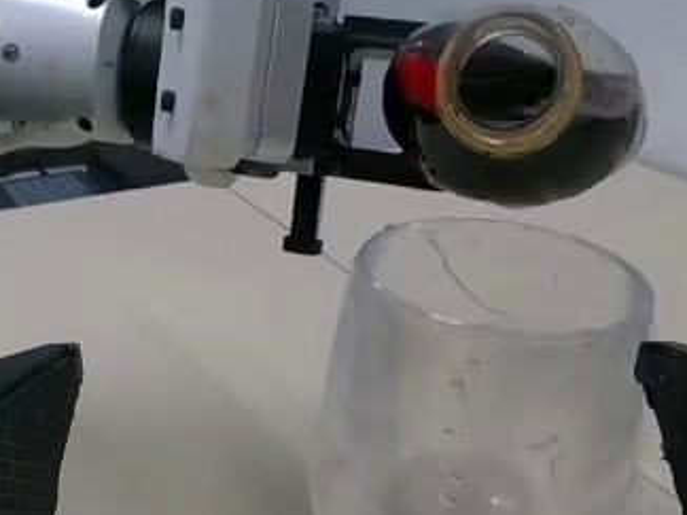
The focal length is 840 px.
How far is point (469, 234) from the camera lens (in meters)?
0.19

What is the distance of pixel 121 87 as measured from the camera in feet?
0.85

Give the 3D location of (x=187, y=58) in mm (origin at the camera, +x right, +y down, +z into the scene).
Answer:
(-41, -52, 218)

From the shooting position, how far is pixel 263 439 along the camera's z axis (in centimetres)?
41.1

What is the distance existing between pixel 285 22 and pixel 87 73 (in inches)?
2.89

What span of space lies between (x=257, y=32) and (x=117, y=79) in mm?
63

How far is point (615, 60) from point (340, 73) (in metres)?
0.08

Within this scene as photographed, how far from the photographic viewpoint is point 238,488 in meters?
0.38

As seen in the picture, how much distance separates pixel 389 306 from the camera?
0.17 metres

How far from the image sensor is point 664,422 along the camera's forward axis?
0.340 ft

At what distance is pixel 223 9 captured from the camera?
0.696 ft

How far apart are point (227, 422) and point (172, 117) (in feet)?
0.76

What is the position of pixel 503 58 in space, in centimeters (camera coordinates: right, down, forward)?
(3.6, -4.5, 19.5)

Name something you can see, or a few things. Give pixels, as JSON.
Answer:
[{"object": "drink", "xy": [541, 157]}]

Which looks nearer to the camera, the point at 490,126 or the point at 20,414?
the point at 20,414

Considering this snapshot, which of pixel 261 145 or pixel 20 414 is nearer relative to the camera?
pixel 20 414

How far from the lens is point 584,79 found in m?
0.19
